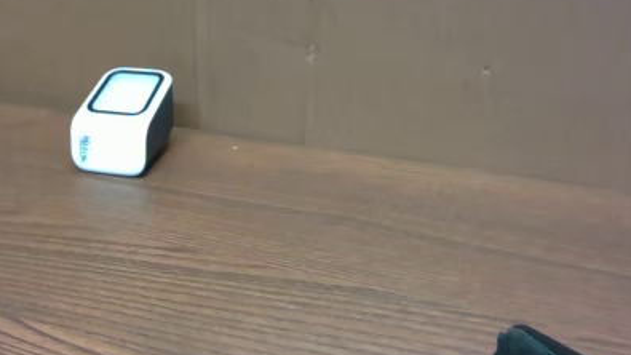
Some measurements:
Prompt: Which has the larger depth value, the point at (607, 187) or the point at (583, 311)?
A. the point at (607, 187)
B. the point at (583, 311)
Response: A

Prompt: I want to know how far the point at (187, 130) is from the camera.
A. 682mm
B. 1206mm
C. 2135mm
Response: A

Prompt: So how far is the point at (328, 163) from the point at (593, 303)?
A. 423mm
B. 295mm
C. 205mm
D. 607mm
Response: B

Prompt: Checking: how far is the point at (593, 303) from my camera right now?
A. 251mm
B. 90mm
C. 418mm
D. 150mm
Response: C

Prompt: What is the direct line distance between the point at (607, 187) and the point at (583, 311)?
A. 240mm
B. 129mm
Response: A

